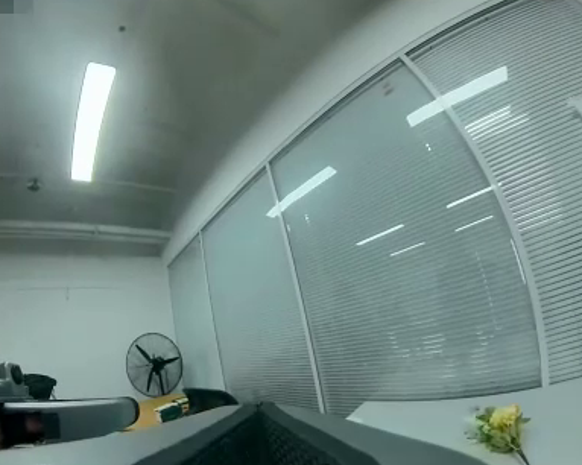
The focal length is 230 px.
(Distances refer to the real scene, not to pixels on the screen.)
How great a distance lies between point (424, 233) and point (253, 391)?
1.523 meters

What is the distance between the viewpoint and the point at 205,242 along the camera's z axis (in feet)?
7.000

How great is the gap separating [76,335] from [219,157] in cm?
252.3

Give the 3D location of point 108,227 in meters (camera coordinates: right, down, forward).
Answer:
(-2.011, -0.165, 2.138)

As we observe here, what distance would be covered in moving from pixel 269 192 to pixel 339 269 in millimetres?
750

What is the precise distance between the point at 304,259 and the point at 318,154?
616 millimetres

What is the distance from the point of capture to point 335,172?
4.180 feet

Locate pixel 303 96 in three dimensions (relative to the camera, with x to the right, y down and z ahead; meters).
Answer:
(0.093, -0.898, 1.487)

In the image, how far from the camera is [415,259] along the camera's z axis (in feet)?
3.032

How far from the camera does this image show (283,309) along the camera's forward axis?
1.356 metres

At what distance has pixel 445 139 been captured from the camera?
0.911 m

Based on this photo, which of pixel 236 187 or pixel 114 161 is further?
pixel 114 161

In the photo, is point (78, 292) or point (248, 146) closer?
point (248, 146)

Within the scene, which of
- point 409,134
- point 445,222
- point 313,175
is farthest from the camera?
point 313,175

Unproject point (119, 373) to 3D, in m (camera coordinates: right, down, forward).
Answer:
(-1.983, 1.528, 1.848)

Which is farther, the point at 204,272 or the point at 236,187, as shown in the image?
the point at 204,272

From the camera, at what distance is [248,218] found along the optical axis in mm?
1724

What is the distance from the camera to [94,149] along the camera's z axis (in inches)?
57.29

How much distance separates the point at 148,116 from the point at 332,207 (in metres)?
2.074

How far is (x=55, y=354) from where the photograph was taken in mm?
1485

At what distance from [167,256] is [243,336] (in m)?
1.829

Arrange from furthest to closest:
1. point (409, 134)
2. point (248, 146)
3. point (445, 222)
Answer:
point (248, 146)
point (409, 134)
point (445, 222)

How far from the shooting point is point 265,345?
1.407 m
